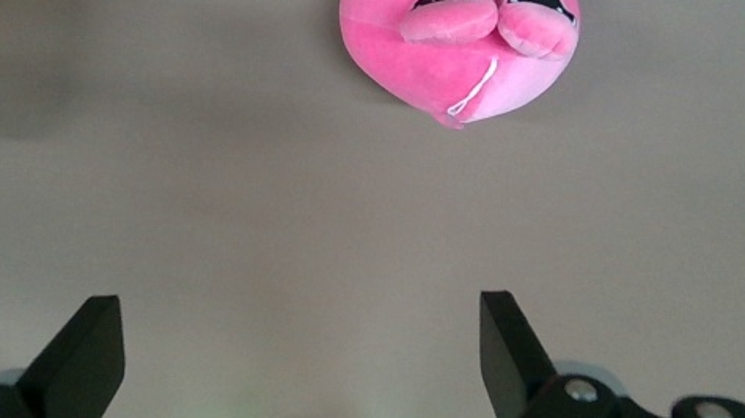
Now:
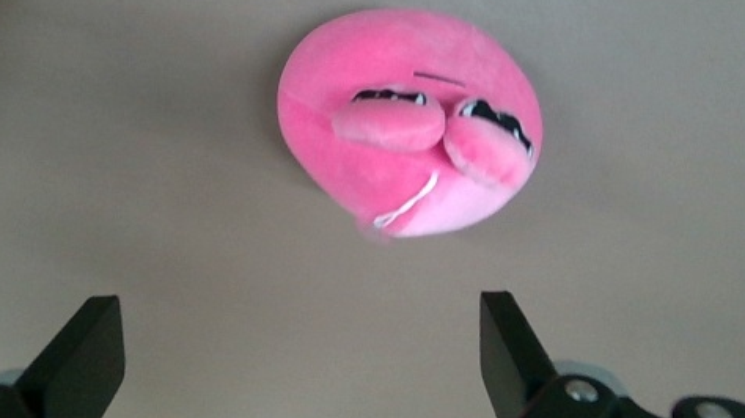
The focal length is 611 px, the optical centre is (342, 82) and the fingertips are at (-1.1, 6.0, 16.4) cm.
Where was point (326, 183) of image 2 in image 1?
[398, 89]
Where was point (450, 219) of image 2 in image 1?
[513, 97]
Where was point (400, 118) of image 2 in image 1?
[460, 12]
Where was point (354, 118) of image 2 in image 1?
[420, 21]
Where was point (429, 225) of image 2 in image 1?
[496, 106]
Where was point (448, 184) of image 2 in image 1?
[507, 66]
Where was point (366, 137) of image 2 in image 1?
[434, 34]
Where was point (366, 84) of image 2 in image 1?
out of view
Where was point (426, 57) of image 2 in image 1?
out of view
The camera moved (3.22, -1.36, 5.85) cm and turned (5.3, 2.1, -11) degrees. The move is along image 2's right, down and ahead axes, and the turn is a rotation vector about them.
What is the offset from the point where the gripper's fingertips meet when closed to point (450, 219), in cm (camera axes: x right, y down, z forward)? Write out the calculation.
Same point in image 1: (513, 97)
Lens distortion: small
Without the rotation = (513, 97) rotated by (-5.3, -2.1, 11) degrees = (479, 183)
Parallax in y = 183 - 219 = -36 px
Pixels from centre = 183 - 82 = 101 px
Depth = (focal length × move down - pixels from centre × move ahead) / parallax = (611 × (-1.36) - 101 × 5.85) / (-36) = (-830.96 - 590.85) / (-36) = -1421.81 / (-36) = 39.5 cm
Right of the camera = (x - centre x) × depth / focal length = (450 - 342) × 39.5 / 611 = 7.0 cm
Down from the camera = (y - centre y) × depth / focal length = (219 - 82) × 39.5 / 611 = 8.9 cm
From the fingertips = (right, down, depth) - fingertips = (7.0, 8.9, 39.5) - (-1.1, 6.0, 16.4) = (8.1, 2.9, 23.1) cm
Is that point where the fingertips would close? no
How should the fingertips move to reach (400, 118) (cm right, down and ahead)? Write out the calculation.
Same point in image 1: (460, 12)
Lens distortion: small
Without the rotation = (460, 12) rotated by (-5.3, -2.1, 11) degrees = (442, 90)
Parallax in x = 442 - 400 = 42 px
Pixels from centre = 442 - 342 = 100 px
Depth = (focal length × move right - pixels from centre × move ahead) / parallax = (611 × 3.22 - 100 × 5.85) / 42 = (1967.42 - 585) / 42 = 1382.42 / 42 = 32.9 cm
Right of the camera = (x - centre x) × depth / focal length = (400 - 342) × 32.9 / 611 = 3.1 cm
Down from the camera = (y - centre y) × depth / focal length = (118 - 82) × 32.9 / 611 = 1.9 cm
From the fingertips = (right, down, depth) - fingertips = (3.1, 1.9, 32.9) - (-1.1, 6.0, 16.4) = (4.2, -4.1, 16.5) cm
Is that point where the fingertips would close? no
